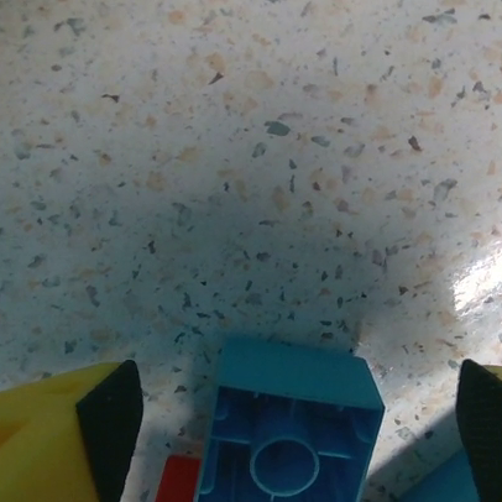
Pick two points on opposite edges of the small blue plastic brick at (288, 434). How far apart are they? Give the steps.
Real size ≈ 3.1 cm
Edges: (211, 421), (372, 448)
Size in pixels = √((372 − 211)² + (448 − 421)²) = 163 px
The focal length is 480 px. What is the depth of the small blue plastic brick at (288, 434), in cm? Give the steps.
Distance = focal length × real size ÷ size in pixels = 480 × 3.1 ÷ 163 = 9.1 cm
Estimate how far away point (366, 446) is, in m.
0.09
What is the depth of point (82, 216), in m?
0.10
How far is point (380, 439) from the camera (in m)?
0.12
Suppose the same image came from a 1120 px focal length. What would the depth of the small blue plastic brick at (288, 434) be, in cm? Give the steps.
Distance = focal length × real size ÷ size in pixels = 1120 × 3.1 ÷ 163 = 21.3 cm
